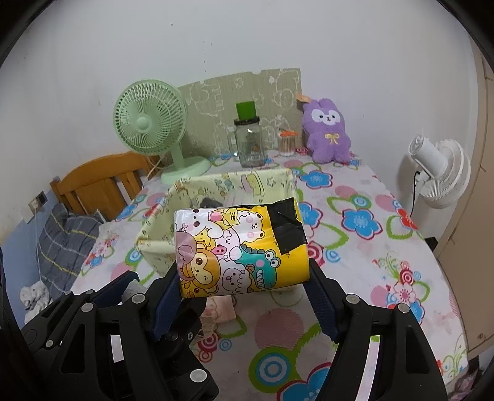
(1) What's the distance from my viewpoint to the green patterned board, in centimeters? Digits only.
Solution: 55.8
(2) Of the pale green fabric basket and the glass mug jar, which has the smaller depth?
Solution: pale green fabric basket
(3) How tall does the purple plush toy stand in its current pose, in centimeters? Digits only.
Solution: 15.4
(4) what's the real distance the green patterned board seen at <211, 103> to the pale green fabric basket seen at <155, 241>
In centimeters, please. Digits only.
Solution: 53.8
